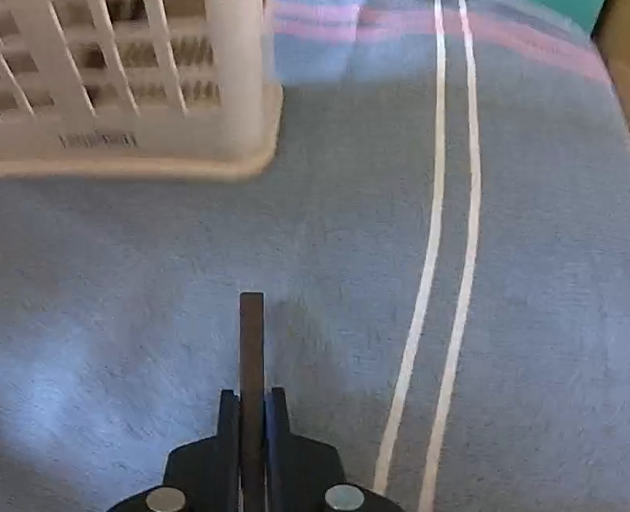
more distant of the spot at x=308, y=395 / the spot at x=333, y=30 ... the spot at x=333, y=30
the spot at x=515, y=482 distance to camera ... 11.8 centimetres
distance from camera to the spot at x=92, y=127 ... 16.4 centimetres
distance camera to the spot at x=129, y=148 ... 17.4 centimetres
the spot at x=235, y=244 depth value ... 16.0 centimetres
